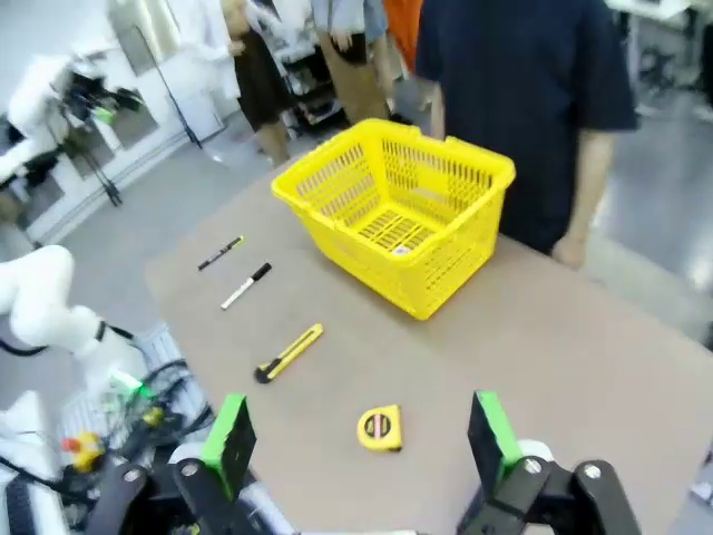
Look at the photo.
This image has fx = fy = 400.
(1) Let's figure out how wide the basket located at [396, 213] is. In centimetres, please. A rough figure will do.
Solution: approximately 37 centimeters
